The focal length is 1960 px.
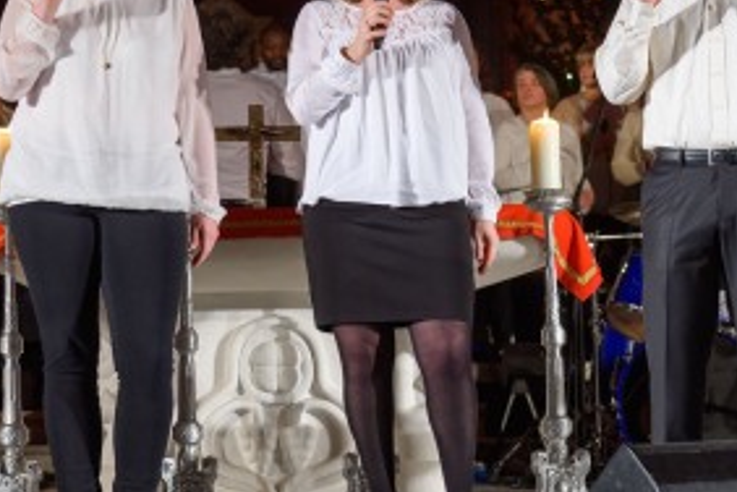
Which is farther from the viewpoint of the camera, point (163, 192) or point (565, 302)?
point (565, 302)

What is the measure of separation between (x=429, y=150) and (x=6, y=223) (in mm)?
1143

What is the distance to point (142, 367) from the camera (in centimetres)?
465

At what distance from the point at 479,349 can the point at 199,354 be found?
3539mm

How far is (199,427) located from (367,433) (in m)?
1.19

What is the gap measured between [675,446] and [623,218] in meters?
5.98

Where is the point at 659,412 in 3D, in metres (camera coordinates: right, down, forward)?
(0.66, 0.38, 4.56)

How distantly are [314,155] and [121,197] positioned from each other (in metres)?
0.54

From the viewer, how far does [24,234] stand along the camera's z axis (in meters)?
4.62

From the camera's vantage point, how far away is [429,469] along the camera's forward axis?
6.18 metres

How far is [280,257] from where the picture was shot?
6479 mm

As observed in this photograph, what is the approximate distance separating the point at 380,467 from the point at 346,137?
0.81 meters

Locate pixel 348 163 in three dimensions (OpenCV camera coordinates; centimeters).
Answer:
(-5, -20, 479)

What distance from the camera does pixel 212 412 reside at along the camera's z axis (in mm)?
6234

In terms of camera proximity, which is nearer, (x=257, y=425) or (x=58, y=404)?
(x=58, y=404)

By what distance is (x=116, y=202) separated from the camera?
15.0 ft

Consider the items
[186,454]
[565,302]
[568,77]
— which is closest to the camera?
[186,454]

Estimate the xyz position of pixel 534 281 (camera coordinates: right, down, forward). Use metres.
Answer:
(0.81, 0.17, 9.77)

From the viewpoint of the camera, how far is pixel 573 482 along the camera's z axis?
5594mm

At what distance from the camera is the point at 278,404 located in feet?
20.5

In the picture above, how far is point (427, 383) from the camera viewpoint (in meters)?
4.81

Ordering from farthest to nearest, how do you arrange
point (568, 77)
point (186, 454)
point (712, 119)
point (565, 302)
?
1. point (568, 77)
2. point (565, 302)
3. point (186, 454)
4. point (712, 119)
